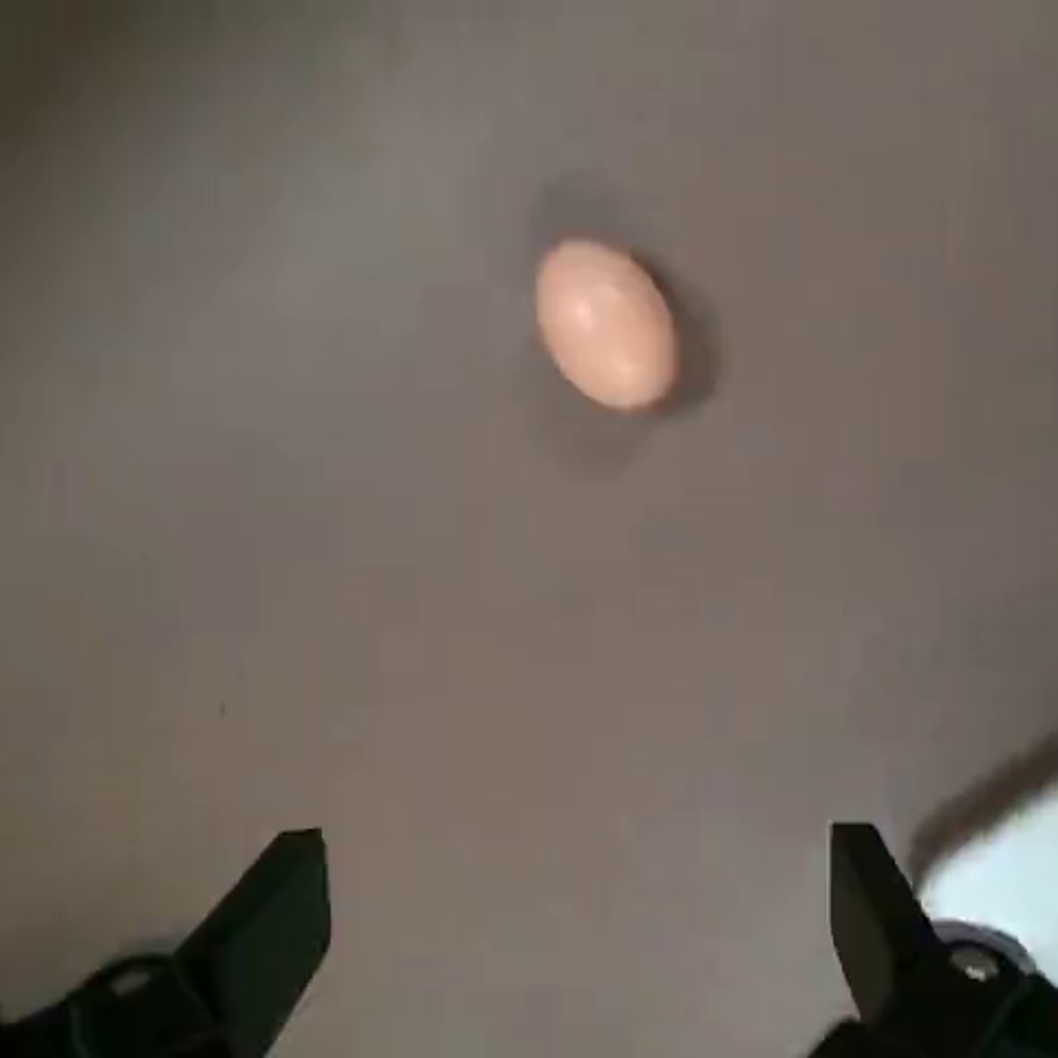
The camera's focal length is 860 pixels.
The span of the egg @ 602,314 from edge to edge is 1.6 inches.
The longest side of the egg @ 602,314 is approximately 2.3 inches.
